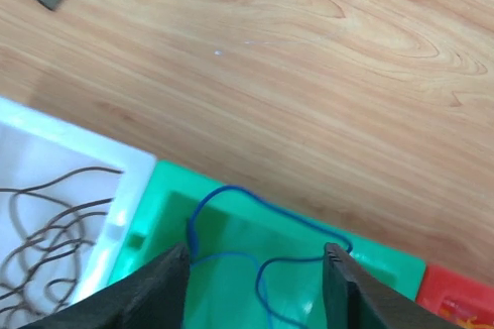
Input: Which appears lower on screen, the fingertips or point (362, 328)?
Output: point (362, 328)
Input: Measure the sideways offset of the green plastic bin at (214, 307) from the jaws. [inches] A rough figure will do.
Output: left 1
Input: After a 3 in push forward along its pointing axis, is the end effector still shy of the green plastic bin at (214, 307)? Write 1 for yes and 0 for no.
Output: 0
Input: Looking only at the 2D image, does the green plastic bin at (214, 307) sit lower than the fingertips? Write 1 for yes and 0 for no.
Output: 1
